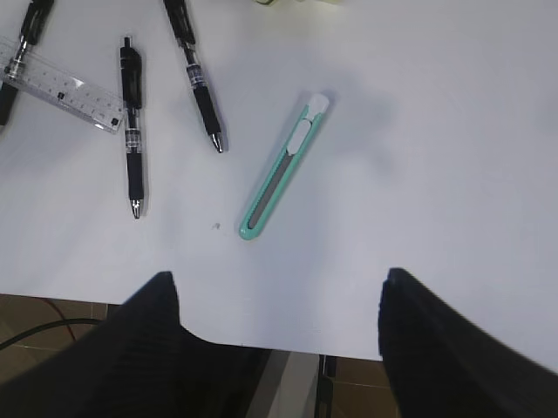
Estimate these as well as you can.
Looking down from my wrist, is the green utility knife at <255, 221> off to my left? yep
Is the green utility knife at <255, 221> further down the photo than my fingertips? nope
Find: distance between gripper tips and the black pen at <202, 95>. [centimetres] ~24.9 cm
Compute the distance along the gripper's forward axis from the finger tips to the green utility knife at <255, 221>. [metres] ~0.200 m
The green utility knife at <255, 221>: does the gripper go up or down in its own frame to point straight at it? down
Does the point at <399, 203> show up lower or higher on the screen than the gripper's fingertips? higher
